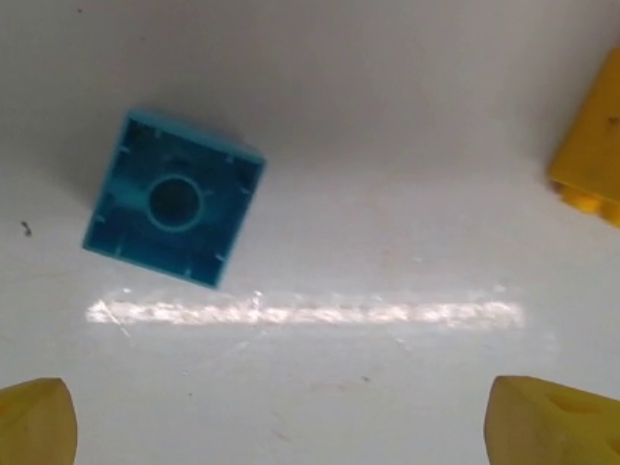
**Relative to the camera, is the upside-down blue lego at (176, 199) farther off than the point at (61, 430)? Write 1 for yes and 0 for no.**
1

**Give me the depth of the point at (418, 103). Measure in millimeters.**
about 152 mm

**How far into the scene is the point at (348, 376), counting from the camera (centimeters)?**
about 17 cm

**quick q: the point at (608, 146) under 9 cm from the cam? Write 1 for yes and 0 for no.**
0

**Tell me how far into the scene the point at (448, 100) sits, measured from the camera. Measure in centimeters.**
about 15 cm

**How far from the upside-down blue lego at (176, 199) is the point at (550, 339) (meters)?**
about 0.12 m

